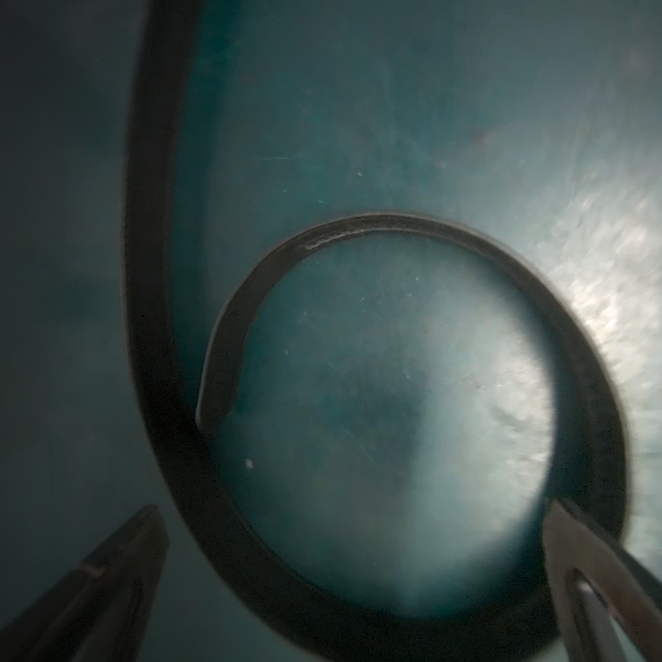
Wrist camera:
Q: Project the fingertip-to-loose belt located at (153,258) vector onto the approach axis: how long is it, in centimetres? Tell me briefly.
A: Around 12.0cm forward.
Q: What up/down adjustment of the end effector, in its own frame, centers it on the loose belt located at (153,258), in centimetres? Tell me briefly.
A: Around 3.0cm up, I think.
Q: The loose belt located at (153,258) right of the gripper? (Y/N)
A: N
